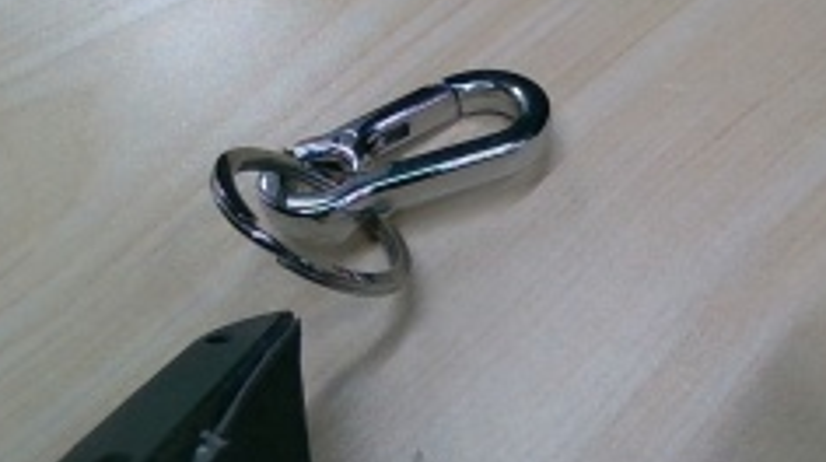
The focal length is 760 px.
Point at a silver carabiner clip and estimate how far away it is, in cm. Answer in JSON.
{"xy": [334, 176], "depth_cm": 12.0}
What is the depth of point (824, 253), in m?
0.118
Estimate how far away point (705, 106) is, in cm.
13.3
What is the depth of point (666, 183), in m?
0.125
